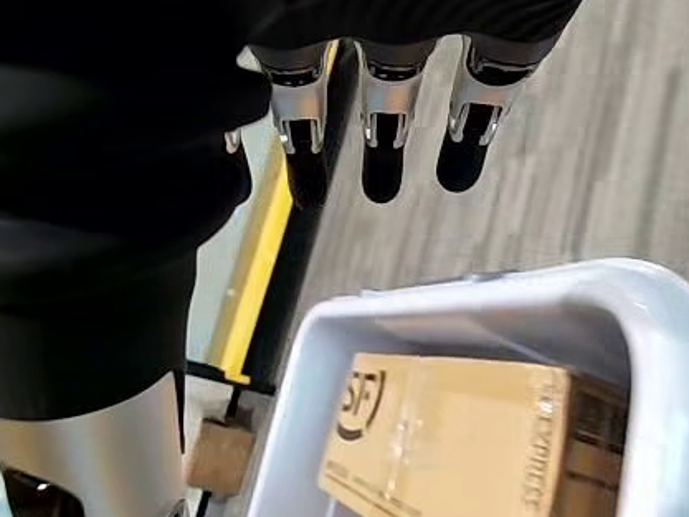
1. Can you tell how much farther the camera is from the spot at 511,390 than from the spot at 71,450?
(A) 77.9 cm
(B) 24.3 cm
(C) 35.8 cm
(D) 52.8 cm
(B)
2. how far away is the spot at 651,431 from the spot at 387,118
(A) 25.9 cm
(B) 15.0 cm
(B)
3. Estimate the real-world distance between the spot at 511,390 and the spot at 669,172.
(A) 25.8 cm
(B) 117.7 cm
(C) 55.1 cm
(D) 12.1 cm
(C)
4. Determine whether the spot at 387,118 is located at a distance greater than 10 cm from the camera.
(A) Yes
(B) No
(A)
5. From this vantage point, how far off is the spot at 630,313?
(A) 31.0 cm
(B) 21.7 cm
(B)
